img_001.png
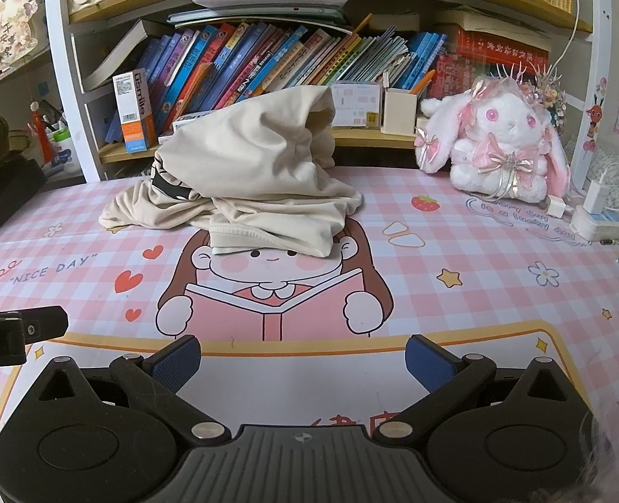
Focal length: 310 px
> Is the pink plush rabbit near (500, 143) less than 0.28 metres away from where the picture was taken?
Nope
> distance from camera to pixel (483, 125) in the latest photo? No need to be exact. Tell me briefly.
About 0.36 metres.
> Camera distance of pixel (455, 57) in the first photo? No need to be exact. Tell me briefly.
Roughly 0.42 metres from the viewpoint.
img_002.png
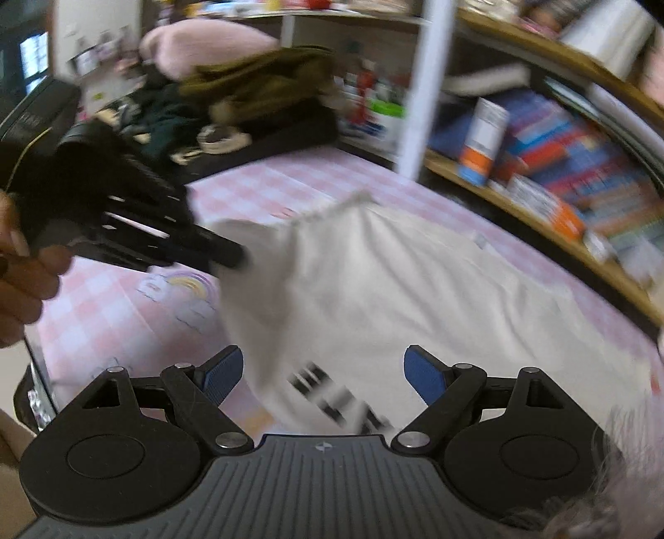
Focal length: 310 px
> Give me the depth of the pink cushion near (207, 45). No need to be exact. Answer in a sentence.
It's roughly 0.46 metres from the lens.
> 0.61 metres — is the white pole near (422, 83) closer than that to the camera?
Yep
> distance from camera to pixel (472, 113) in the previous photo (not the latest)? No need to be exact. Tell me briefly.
0.36 metres.
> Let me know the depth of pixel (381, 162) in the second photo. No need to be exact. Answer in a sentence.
I'd estimate 0.59 metres.
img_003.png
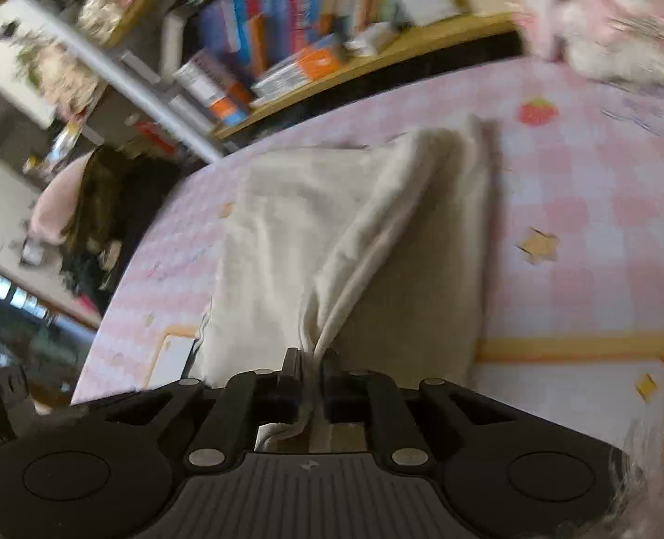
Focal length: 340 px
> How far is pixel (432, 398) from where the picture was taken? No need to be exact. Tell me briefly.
0.08 metres or so.
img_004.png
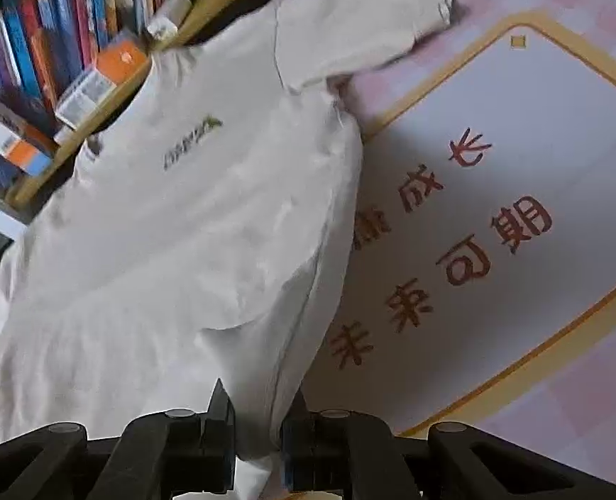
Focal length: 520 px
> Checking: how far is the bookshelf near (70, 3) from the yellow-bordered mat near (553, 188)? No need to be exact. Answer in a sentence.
I'd say 0.62 metres.
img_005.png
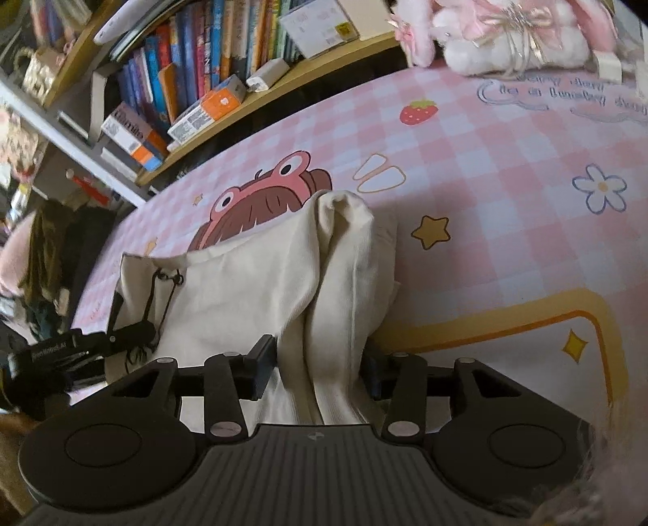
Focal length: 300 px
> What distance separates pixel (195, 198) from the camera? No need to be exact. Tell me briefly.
Around 0.40 metres.
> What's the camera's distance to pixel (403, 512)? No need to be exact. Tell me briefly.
0.03 metres or so.
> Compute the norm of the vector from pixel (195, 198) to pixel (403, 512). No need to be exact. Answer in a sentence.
That's roughly 0.43 metres.
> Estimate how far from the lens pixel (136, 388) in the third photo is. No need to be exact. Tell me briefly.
Maybe 0.36 metres.
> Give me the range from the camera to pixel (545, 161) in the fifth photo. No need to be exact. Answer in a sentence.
Its depth is about 0.15 metres.
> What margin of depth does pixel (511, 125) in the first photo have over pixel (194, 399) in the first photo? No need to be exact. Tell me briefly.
0.15 metres, approximately.
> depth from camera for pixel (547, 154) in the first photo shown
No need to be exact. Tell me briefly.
Looks like 0.35 metres.
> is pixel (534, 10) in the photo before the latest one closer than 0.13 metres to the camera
Nope
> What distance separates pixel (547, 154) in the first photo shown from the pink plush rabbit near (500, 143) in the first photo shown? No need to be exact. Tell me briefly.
Around 0.08 metres, point to point.
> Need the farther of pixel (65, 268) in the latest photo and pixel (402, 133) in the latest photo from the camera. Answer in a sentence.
It would be pixel (65, 268) in the latest photo.
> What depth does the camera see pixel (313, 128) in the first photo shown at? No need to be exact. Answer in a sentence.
The depth is 0.35 metres.
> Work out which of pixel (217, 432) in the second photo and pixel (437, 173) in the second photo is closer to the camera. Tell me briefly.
Looks like pixel (217, 432) in the second photo.
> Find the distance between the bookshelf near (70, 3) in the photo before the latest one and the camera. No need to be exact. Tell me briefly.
Roughly 0.59 metres from the viewpoint.
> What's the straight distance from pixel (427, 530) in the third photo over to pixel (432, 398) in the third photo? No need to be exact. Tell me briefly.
approx 0.04 metres
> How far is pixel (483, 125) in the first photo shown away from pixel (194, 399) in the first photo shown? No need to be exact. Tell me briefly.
Straight line: 0.44 metres.
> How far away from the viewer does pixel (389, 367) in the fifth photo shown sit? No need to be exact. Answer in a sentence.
It's 0.09 metres away.
